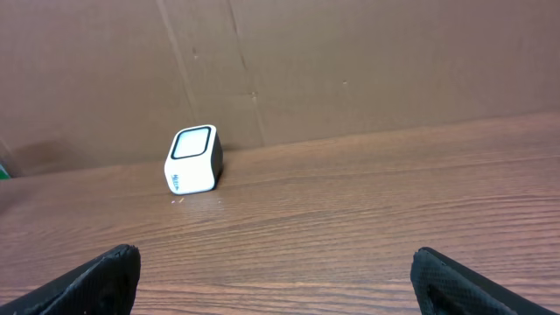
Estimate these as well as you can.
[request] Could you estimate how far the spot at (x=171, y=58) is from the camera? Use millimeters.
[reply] 603 millimeters.
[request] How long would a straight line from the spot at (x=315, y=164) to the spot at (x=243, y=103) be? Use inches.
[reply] My estimate is 8.6 inches.
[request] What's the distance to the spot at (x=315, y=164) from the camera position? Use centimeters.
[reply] The spot at (x=315, y=164) sits about 52.7 centimeters away.
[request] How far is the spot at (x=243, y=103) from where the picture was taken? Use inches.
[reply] Roughly 24.5 inches from the viewpoint.
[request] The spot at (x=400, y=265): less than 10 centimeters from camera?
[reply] Nope
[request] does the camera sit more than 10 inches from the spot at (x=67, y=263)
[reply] Yep
